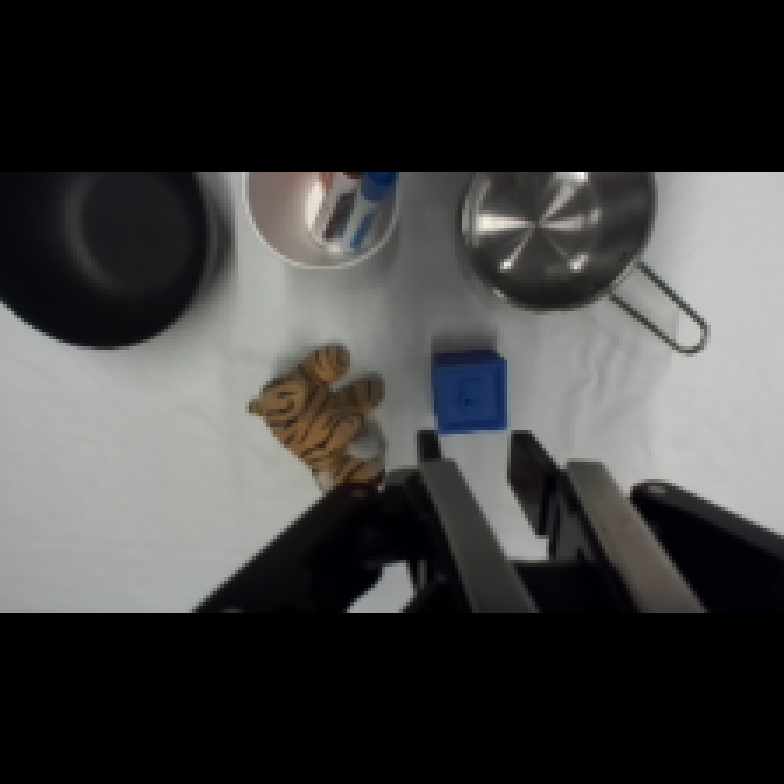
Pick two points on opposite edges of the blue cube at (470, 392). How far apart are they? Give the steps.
True size ≈ 5.5 cm
Endpoints: (435, 392), (505, 392)
Apparent size = 505 - 435 = 70 px
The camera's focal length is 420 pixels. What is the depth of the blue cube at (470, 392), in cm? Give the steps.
Depth = focal length * true size / apparent size = 420 * 5.5 / 70 = 33.0 cm
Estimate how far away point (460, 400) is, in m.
0.33
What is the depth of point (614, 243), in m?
0.33
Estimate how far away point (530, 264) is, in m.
0.35
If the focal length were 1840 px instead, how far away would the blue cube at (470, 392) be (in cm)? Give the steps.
Depth = focal length * true size / apparent size = 1840 * 5.5 / 70 = 144.6 cm
